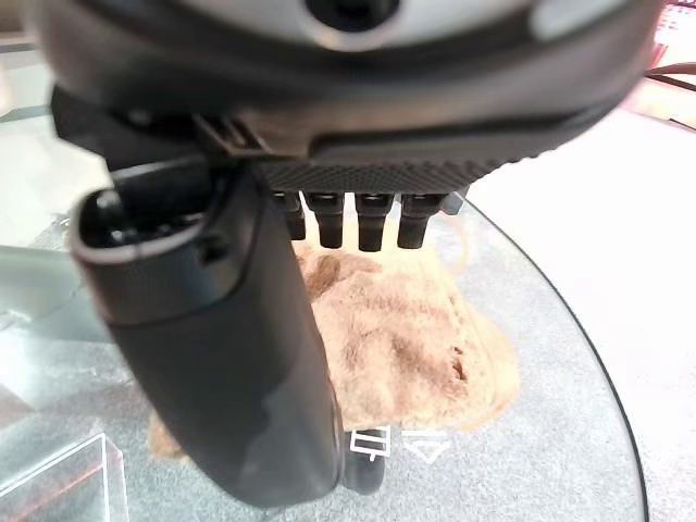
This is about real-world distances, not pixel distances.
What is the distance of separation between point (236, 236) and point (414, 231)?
92 millimetres

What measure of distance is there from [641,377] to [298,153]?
0.916m

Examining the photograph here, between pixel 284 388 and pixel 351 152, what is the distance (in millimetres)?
59

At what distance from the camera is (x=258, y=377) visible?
0.077m

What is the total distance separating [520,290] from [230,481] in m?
0.889

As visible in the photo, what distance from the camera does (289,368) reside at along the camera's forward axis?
83 mm

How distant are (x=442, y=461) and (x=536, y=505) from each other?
0.154 meters

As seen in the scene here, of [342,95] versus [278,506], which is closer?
[342,95]

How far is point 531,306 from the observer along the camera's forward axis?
0.804 m

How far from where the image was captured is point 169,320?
62 mm

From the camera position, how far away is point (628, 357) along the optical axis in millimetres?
717

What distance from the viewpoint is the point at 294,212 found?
137 millimetres

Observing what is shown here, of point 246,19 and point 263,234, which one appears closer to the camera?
point 246,19

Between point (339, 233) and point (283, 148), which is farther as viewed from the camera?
point (339, 233)

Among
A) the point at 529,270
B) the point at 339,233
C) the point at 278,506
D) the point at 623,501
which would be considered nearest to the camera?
the point at 278,506

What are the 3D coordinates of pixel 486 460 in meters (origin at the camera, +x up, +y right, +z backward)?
(-0.309, 0.232, -0.535)

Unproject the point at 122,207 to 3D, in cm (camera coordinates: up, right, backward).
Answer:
(1.1, -4.0, -5.9)

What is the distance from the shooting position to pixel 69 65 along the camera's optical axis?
0.047 m

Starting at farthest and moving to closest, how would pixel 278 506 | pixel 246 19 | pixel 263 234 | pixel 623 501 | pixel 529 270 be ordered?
pixel 529 270 > pixel 623 501 > pixel 278 506 > pixel 263 234 > pixel 246 19

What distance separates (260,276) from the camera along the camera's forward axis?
6.9 centimetres

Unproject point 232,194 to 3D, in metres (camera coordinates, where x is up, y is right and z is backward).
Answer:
(0.014, -0.021, -0.061)

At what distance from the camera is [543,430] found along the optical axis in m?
0.583

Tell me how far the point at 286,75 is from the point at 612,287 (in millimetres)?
1102
